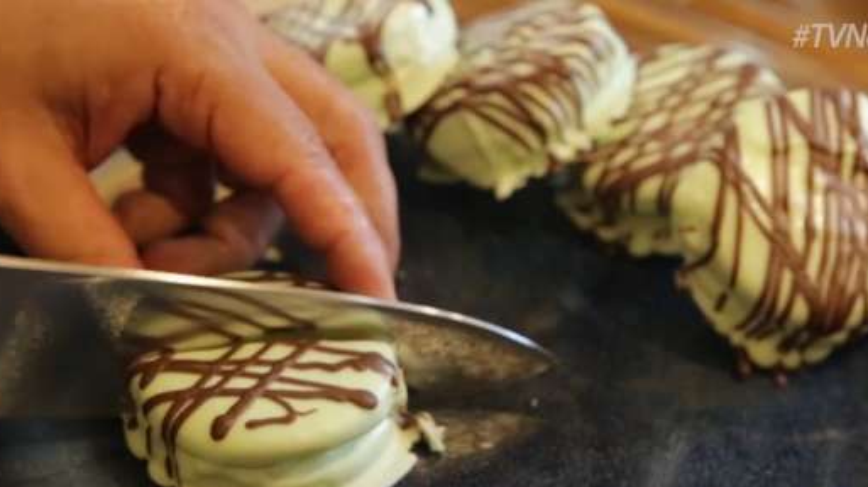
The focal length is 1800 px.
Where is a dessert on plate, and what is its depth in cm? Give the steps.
Position in the image: (269, 411)
Edge pixels: (131, 384), (439, 442)
Apparent size = √((439 - 131)² + (442 - 384)²) = 313 px
True size ≈ 6.8 cm
Depth = focal length × true size / apparent size = 1800 × 6.8 / 313 = 39.1 cm
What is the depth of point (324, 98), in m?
0.420
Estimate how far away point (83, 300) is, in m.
0.369
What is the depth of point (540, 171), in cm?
47.6
